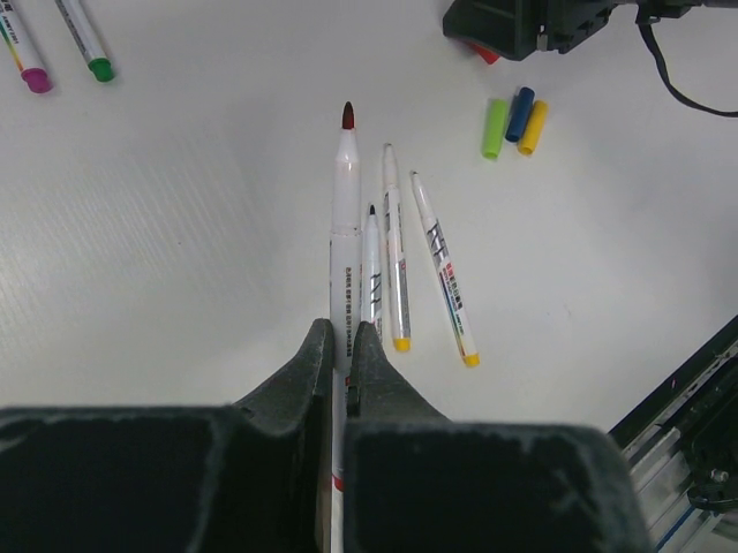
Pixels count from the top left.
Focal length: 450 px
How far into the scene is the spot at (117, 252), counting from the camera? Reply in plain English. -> The spot at (117, 252) sits about 22.3 cm away.
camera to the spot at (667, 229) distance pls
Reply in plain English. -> Close to 38.9 cm.
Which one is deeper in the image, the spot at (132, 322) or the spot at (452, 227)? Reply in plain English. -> The more distant is the spot at (452, 227).
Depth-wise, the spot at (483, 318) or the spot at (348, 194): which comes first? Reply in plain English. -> The spot at (348, 194), I think.
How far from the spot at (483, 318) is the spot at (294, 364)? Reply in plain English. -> The distance is about 22.0 cm.
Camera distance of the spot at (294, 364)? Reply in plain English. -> That's 10.5 cm.
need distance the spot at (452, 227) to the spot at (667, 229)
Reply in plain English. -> approx 22.1 cm
